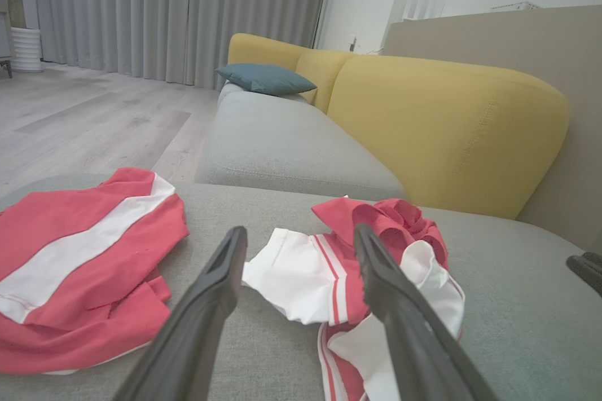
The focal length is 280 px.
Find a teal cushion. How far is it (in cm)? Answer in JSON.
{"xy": [264, 78], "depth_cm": 159.6}
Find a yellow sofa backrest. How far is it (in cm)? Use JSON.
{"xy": [445, 125], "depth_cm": 70.8}
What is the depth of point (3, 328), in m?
0.166
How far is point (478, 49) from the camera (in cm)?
100.8
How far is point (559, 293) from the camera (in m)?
0.373
